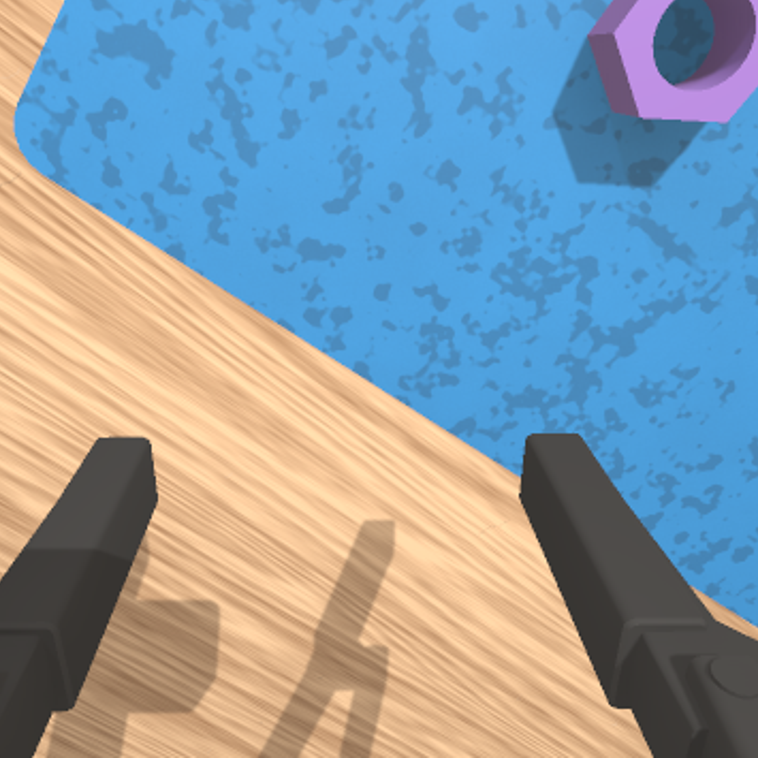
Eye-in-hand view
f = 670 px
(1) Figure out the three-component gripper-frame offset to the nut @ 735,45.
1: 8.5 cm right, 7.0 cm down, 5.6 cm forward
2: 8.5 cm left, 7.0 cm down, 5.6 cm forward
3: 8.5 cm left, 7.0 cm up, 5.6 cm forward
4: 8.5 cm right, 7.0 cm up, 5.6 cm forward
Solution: 4
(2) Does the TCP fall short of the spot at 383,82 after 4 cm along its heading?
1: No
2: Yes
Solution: 2
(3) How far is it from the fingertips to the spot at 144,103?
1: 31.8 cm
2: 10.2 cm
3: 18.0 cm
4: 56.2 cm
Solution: 2
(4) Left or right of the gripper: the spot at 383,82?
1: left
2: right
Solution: 2
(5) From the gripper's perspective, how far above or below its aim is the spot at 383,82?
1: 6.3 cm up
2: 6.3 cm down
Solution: 1
